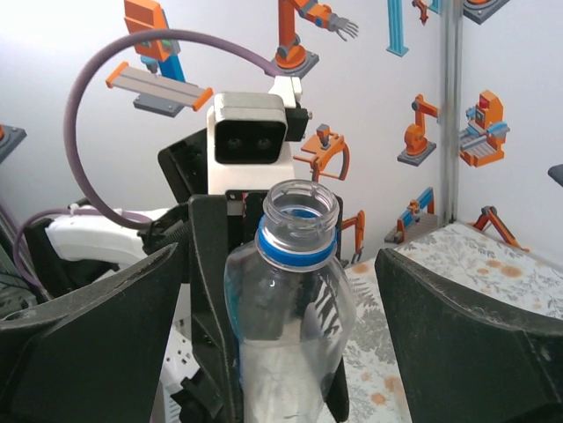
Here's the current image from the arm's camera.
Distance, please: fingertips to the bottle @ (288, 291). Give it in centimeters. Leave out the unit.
2.0
